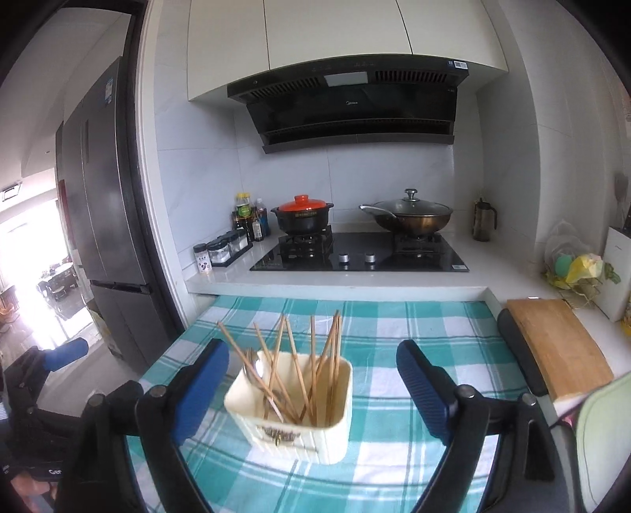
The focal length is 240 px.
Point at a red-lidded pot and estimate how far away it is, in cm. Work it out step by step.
Location: (303, 213)
Edge pixels: (277, 217), (329, 211)
Size in the image = √((329 − 277)² + (217 − 211)²) = 52 px
Actual size ≈ 20.5 cm
Depth = focal length × actual size / size in the image = 240 × 20.5 / 52 = 94.6 cm
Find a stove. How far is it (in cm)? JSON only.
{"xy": [359, 252], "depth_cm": 89.3}
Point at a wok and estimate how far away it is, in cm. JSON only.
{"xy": [410, 217], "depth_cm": 72.2}
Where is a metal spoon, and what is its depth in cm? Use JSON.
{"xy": [259, 370], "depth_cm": 35.8}
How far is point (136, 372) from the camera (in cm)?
138.0
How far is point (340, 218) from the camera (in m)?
1.19
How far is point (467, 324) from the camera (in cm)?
52.0
